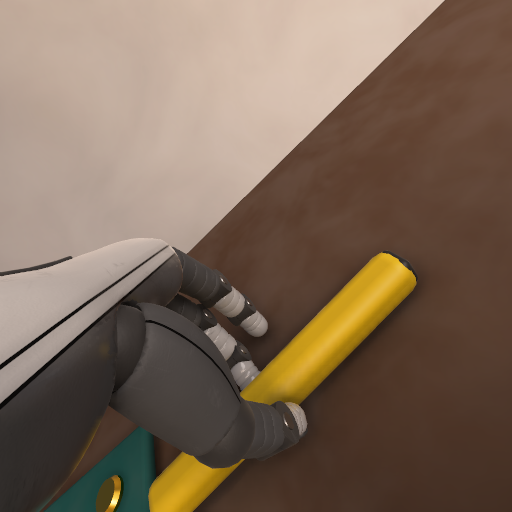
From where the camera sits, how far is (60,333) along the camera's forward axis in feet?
0.20

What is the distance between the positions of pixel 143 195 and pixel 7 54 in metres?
0.46

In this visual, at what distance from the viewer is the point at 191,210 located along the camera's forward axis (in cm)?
112.0

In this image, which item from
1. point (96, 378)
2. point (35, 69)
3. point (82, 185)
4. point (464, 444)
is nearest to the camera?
point (96, 378)

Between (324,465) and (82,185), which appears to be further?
(82,185)

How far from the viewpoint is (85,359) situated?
62 mm

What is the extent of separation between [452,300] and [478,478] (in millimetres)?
68

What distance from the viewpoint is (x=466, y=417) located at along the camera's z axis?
11.9 centimetres

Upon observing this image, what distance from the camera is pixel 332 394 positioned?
155mm

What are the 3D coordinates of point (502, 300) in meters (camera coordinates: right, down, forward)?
(0.103, 0.019, 0.131)

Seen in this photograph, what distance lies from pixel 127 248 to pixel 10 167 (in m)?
1.03

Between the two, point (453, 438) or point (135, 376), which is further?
point (453, 438)

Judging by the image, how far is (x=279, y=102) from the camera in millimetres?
1024

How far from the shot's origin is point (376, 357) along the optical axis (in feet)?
0.50

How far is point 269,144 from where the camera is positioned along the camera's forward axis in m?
1.09

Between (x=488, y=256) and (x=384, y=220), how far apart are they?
0.197ft

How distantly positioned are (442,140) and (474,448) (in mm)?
169

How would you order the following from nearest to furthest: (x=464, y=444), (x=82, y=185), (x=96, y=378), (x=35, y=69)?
1. (x=96, y=378)
2. (x=464, y=444)
3. (x=35, y=69)
4. (x=82, y=185)

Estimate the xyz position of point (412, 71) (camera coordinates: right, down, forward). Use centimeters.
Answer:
(12.7, -15.0, 25.5)

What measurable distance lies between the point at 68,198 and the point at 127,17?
1.720 ft

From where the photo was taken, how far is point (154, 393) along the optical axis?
79mm

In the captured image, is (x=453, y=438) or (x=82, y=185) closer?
(x=453, y=438)

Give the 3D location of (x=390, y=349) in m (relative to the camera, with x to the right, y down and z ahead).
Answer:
(0.064, 0.044, 0.149)
